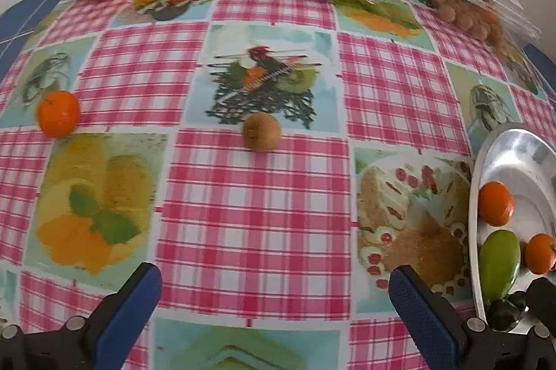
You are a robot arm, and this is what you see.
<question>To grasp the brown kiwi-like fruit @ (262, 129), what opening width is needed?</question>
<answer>2 cm</answer>
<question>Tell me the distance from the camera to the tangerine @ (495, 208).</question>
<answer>15 cm</answer>
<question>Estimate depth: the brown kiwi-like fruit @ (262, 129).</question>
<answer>16 cm</answer>
